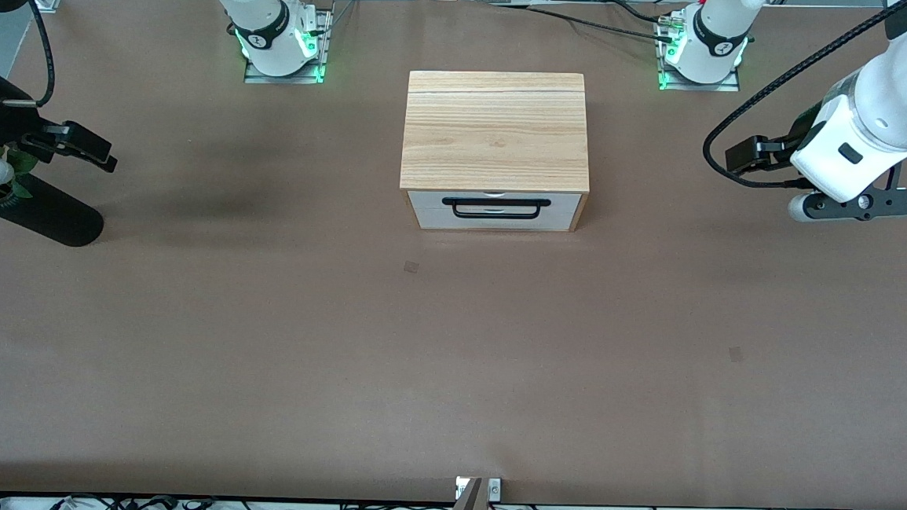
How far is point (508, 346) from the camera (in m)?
1.06
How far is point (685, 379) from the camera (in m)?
1.03
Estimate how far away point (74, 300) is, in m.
1.09
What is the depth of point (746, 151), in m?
0.58
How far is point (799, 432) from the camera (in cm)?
99.9
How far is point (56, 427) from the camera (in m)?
1.00
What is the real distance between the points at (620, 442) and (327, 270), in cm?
70.0
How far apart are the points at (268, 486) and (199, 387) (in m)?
0.24
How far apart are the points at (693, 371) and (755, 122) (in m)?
0.63
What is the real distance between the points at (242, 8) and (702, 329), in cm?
117.9
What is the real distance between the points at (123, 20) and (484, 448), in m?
1.39
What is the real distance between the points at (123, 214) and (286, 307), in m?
0.45
